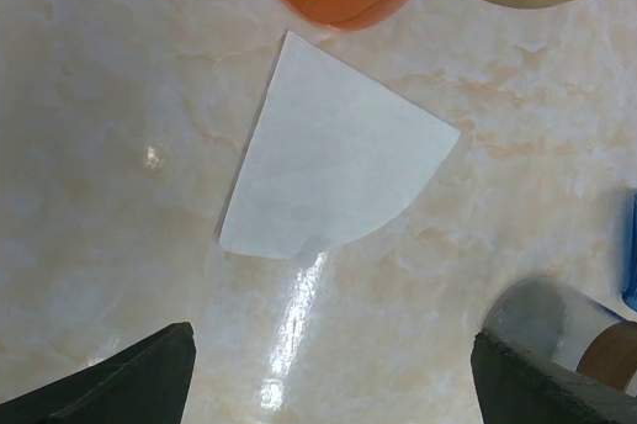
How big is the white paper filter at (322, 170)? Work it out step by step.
Physical size: about 11.4 cm
Opposite edges: (270, 258), (375, 81)
Size in pixels = sqrt((375 - 270)^2 + (258 - 81)^2) = 206 px
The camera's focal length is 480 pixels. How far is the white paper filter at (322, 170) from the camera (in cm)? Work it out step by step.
Distance from the camera = focal length * physical size / size in pixels = 480 * 11.4 / 206 = 26.6 cm
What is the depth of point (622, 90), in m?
0.34
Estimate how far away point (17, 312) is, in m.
0.23
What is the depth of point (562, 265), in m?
0.36
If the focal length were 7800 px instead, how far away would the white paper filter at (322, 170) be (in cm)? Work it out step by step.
Distance from the camera = focal length * physical size / size in pixels = 7800 * 11.4 / 206 = 431.7 cm
